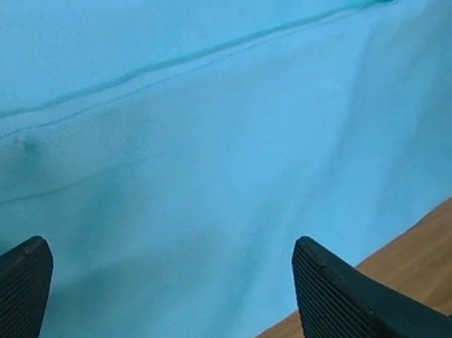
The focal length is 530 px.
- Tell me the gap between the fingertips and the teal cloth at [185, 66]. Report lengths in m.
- 0.078 m.
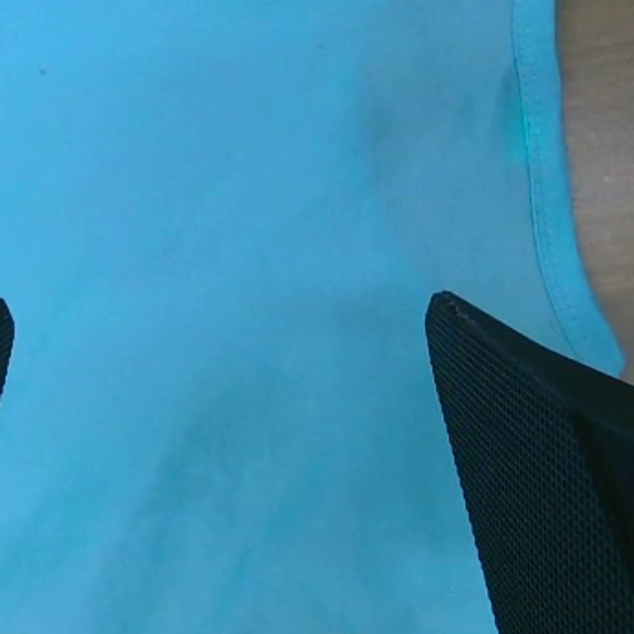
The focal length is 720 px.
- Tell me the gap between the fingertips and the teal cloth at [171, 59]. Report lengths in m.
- 0.185 m.
